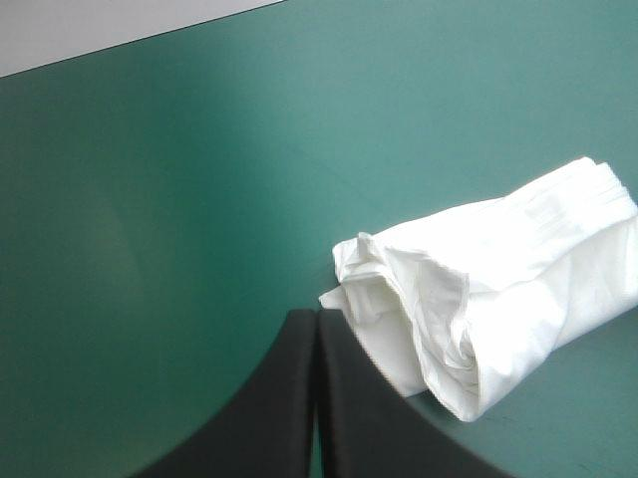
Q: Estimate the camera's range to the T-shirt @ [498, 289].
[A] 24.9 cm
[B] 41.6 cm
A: B
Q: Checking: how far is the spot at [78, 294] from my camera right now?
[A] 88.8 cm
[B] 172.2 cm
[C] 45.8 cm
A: C
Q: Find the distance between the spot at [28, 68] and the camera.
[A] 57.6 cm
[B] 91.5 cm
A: A
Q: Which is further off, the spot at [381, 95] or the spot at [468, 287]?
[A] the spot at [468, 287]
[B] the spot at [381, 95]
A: B
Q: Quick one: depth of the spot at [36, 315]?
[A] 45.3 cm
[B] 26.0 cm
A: A
